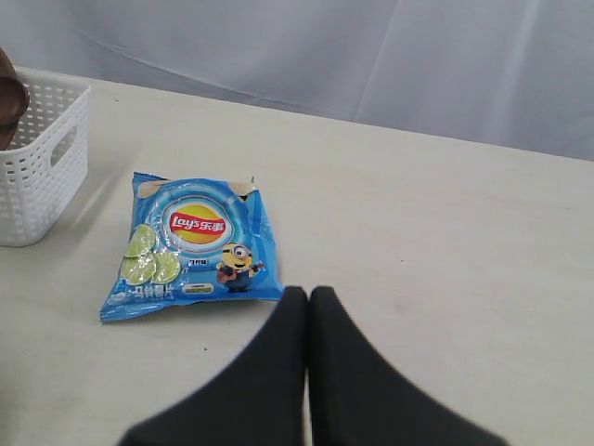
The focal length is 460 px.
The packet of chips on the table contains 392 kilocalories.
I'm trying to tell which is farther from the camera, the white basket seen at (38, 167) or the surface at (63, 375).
The white basket seen at (38, 167).
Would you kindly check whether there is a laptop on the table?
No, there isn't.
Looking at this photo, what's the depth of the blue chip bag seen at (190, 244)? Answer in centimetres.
~36.2 centimetres.
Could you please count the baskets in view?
There is one basket in view.
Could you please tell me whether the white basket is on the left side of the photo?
Yes, the white basket is at the left edge of the photo.
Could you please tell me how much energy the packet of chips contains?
The packet of chips contains 392 kilocalories.
